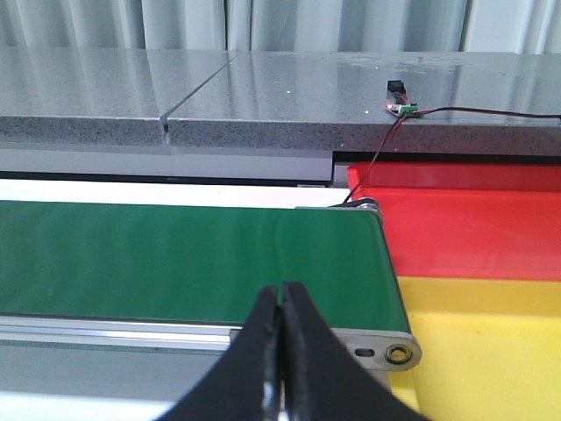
On a centred gripper, which side is a bumper pad against the red tray at (473, 228) least needed, right or left?
left
On which side of the green belt at (193, 259), right or left as the camera sees it, should a brace go so it doesn't tip when the gripper pulls it sideways?
right
